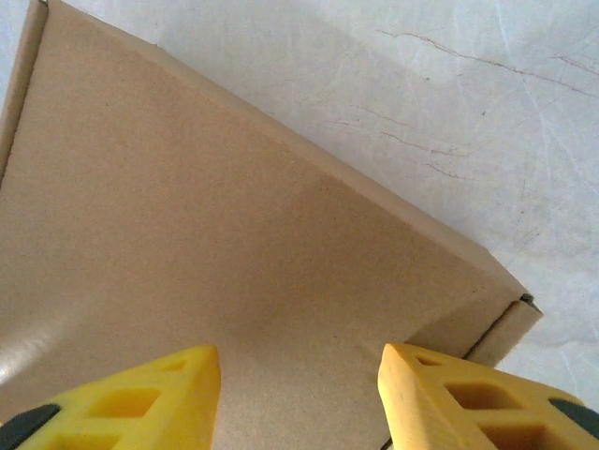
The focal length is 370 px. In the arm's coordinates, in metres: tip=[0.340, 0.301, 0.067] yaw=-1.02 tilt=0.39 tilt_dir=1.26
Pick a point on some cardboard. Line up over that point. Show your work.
Cardboard: pixel (171, 220)
Where the gripper would land: (312, 342)
Error right in the picture: about -0.043 m
Error up in the picture: about 0.033 m
Picture right, in the arm's axes = (cos(yaw), sin(yaw)) = (cos(-1.02), sin(-1.02)) = (0.523, -0.852)
Picture up, in the arm's axes = (-sin(yaw), cos(yaw)) = (0.852, 0.523)
Move = error right * picture right + error up * picture up = -0.043 * (0.523, -0.852) + 0.033 * (0.852, 0.523) = (0.006, 0.054) m
Goal = tip + move = (0.340, 0.301) + (0.006, 0.054) = (0.346, 0.355) m
Distance to move = sqrt(0.006^2 + 0.054^2) = 0.054 m
Lined up before moving (within 0.02 m)? 0.054 >= 0.02, so no
